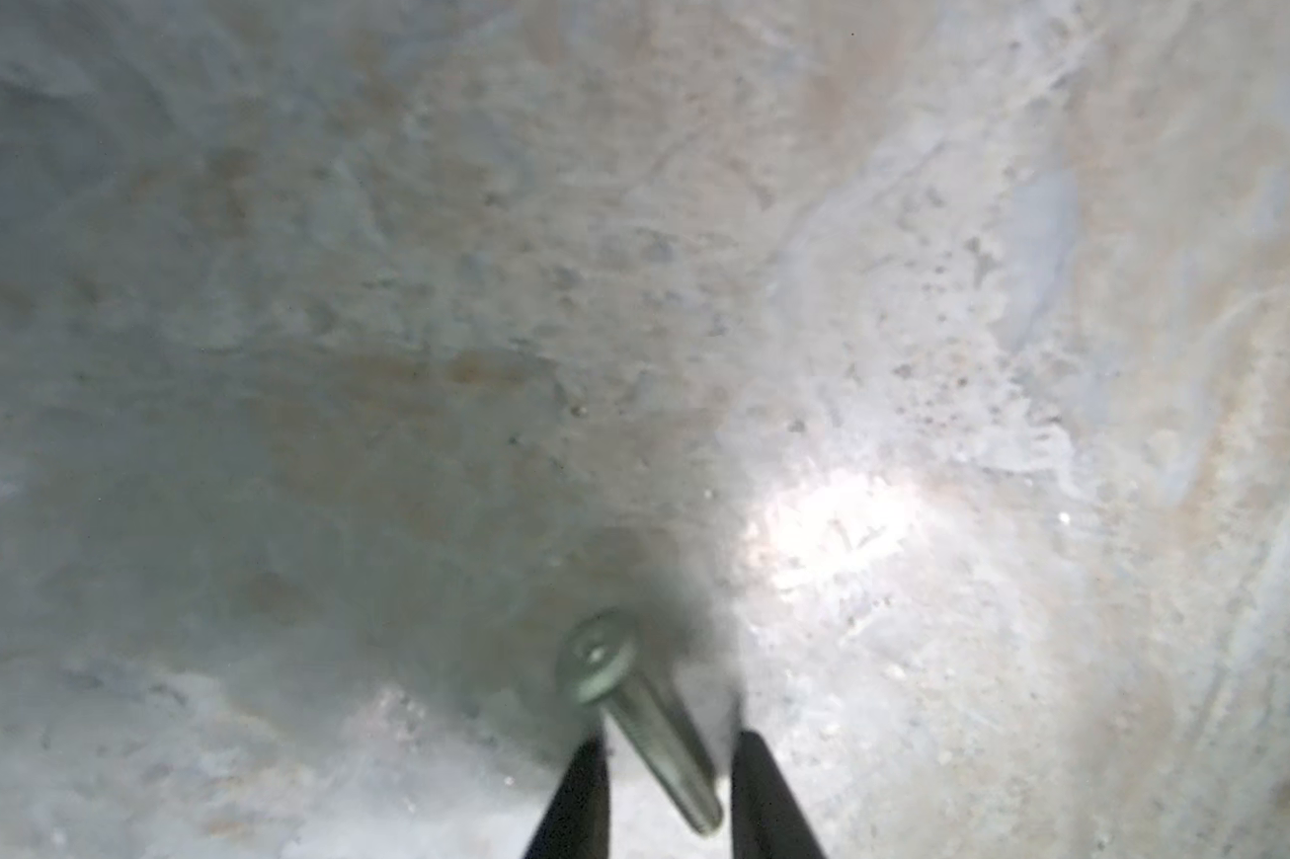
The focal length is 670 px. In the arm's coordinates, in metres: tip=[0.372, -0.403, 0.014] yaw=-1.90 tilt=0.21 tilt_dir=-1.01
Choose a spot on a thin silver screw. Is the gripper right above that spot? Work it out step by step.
Thin silver screw: at (643, 724)
Where the gripper would land: (674, 749)
Gap right in the picture ≈ -0.004 m
Gap up in the picture ≈ 0.007 m
Picture right, in the arm's axes = (cos(yaw), sin(yaw)) = (cos(-1.90), sin(-1.90)) = (-0.323, -0.946)
Picture up, in the arm's axes = (-sin(yaw), cos(yaw)) = (0.946, -0.323)
Move = gap right × picture right + gap up × picture up = -0.004 × (-0.323, -0.946) + 0.007 × (0.946, -0.323) = (0.008, 0.002) m
New position = tip + move = (0.372, -0.403) + (0.008, 0.002) = (0.380, -0.401) m
Length of the move = √(0.008² + 0.002²) = 0.008 m
Lined up (within 0.02 m)? 0.008 < 0.02, so yes
